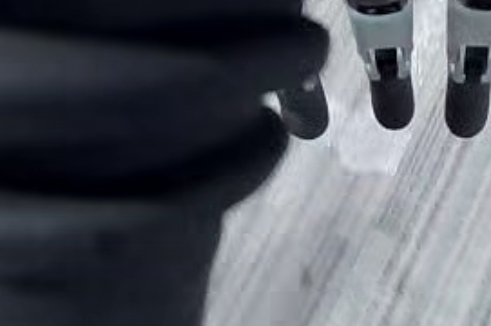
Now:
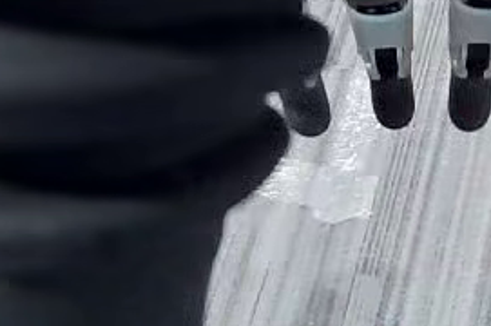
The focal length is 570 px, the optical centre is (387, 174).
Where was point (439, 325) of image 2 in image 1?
[443, 297]
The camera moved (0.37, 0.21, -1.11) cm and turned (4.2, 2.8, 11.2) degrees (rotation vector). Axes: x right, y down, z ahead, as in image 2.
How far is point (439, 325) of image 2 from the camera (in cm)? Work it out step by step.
Same point in image 1: (443, 297)
Lens distortion: small
Without the rotation = (443, 297) rotated by (-4.2, -2.8, -11.2) degrees = (443, 330)
Parallax in y = 330 - 325 = 5 px, too small to triangulate
Estimated depth ≈ 61.5 cm
